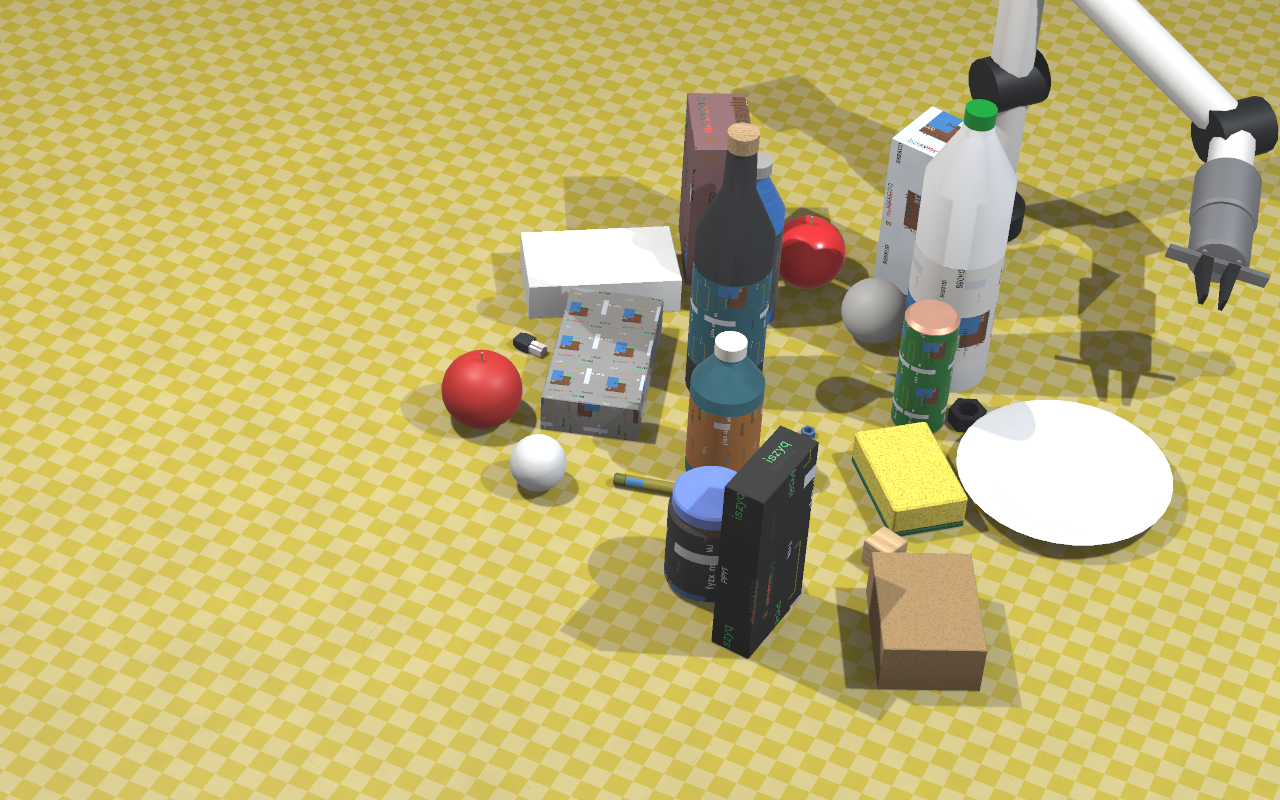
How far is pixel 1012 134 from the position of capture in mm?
2666

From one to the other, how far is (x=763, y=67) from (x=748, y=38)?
0.06 metres

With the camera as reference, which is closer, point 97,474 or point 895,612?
point 895,612

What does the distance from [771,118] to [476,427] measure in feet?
2.11

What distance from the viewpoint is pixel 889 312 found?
2564 millimetres

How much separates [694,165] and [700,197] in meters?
0.04

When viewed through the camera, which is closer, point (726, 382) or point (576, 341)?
point (726, 382)

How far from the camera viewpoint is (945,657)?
2219 millimetres

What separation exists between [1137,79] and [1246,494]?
0.71 m

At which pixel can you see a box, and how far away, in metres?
(925, 621), 2.238 metres

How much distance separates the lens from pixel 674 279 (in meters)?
2.61

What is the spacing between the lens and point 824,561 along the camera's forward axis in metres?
2.36

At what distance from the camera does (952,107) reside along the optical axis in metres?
2.94

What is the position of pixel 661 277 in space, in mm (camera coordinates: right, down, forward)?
(22, -125, 2609)

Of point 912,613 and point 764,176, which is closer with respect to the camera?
point 912,613

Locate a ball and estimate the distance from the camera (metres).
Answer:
(538,462), 2.383 metres

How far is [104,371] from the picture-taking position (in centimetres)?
252.5

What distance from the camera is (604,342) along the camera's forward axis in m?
2.53

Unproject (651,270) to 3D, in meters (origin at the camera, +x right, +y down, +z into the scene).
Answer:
(0.012, -0.132, 2.617)
